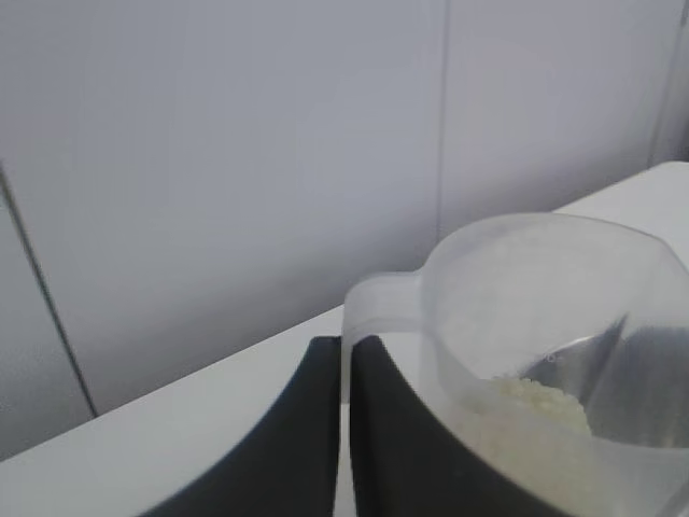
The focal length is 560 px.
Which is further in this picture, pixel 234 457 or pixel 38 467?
pixel 38 467

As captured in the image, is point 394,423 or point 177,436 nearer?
point 394,423

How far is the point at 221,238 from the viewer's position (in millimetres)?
498

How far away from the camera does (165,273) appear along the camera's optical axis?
0.481m

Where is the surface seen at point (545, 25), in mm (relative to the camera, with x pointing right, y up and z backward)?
(211, 238, -609)

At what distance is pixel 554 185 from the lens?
0.737 metres

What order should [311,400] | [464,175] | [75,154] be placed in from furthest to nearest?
[464,175], [75,154], [311,400]

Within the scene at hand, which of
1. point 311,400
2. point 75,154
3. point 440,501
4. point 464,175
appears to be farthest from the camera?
point 464,175

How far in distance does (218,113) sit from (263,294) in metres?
0.185

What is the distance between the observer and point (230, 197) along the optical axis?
1.595 feet

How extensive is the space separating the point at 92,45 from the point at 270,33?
5.30 inches

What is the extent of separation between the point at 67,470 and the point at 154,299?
0.144m

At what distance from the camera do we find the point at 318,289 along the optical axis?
58.5 centimetres

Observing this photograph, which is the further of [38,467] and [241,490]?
[38,467]

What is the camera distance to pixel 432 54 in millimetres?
542

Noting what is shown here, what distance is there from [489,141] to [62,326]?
46.8 centimetres

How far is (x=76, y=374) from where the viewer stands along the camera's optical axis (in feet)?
1.559

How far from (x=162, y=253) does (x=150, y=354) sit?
0.328ft

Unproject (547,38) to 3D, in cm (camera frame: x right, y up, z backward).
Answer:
(21.7, 22.8, -61.9)

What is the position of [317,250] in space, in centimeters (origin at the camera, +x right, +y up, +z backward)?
(-3.5, -0.6, -56.4)

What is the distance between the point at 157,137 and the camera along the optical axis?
430mm

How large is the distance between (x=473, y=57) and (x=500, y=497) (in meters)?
0.566

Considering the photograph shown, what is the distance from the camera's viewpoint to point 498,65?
1.955 feet
